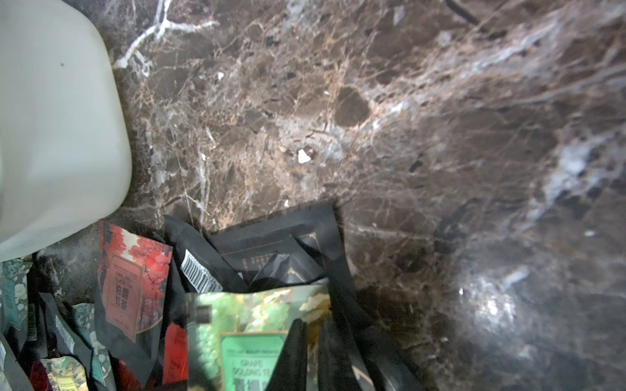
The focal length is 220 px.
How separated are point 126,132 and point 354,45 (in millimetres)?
159

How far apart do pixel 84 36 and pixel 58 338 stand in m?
0.254

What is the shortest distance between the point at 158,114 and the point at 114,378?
0.651ft

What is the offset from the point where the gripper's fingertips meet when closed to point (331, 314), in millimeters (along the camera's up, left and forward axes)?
(4, -9, 2)

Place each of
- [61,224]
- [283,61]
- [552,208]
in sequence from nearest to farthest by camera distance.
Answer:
[552,208]
[283,61]
[61,224]

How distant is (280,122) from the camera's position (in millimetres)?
112

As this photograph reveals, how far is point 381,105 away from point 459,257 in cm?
6.5

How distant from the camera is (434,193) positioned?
0.288 ft

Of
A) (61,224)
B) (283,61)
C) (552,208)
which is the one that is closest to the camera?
(552,208)

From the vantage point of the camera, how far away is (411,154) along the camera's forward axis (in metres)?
0.090

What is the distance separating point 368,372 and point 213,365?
0.073 m

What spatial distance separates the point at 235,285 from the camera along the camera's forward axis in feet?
0.410

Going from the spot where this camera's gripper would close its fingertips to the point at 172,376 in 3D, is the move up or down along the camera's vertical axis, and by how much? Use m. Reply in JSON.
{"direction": "down", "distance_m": 0.054}

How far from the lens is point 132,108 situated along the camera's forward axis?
15.7cm

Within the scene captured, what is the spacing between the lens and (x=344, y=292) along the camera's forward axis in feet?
0.340

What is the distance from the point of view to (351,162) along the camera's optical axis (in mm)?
100

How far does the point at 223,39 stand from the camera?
12.2 centimetres

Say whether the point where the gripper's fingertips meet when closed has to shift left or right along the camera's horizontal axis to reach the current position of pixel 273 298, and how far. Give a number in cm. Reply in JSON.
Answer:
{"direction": "left", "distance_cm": 1.7}

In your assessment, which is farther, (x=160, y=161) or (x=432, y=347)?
(x=160, y=161)

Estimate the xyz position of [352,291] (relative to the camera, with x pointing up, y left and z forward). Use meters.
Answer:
(-0.040, -0.020, 0.104)

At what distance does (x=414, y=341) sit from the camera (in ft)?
0.311

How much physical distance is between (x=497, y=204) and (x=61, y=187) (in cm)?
20.9

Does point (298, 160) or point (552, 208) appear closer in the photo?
point (552, 208)

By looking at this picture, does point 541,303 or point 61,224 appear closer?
point 541,303

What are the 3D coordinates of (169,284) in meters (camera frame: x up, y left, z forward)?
(-0.051, 0.092, 0.145)

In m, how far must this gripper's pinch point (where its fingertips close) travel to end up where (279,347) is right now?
0.026

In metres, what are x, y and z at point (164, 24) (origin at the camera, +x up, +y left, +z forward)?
(0.104, 0.092, 0.139)
